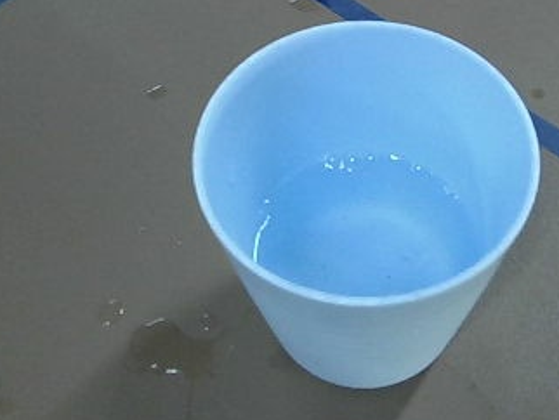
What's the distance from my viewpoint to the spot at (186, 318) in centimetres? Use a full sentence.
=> The range from the camera to the spot at (186, 318) is 25 cm.
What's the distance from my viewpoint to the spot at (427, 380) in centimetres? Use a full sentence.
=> The range from the camera to the spot at (427, 380) is 23 cm.
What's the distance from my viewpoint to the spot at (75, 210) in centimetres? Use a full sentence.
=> The range from the camera to the spot at (75, 210) is 27 cm.
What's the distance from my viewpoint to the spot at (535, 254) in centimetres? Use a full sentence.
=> The range from the camera to the spot at (535, 254) is 25 cm.
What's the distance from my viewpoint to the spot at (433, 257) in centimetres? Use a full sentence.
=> The range from the camera to the spot at (433, 257) is 24 cm.
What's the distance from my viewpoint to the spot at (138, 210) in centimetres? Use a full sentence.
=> The range from the camera to the spot at (138, 210) is 27 cm.
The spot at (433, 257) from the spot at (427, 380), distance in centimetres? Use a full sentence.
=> The straight-line distance between the spot at (433, 257) and the spot at (427, 380) is 4 cm.
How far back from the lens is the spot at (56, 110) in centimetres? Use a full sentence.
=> The distance between the lens and the spot at (56, 110) is 30 cm.
